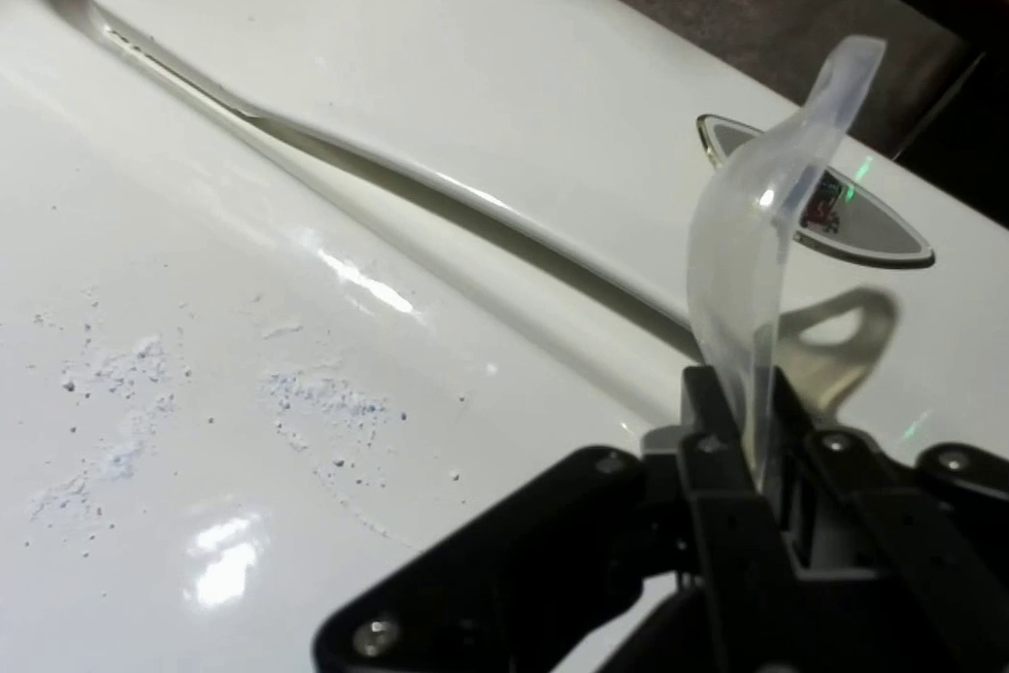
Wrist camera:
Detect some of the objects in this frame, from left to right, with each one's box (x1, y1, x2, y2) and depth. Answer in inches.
- white powder: [29, 335, 178, 525], 8.7 in
- white powder: [261, 367, 391, 538], 8.2 in

